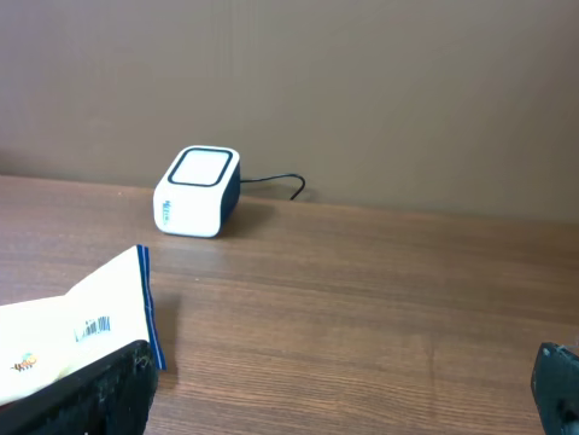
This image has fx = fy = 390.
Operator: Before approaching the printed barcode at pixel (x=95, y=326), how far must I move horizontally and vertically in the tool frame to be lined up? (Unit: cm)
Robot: 20.2 centimetres to the left, 13.9 centimetres down
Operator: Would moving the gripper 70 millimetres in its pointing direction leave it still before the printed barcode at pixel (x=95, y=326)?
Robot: Yes
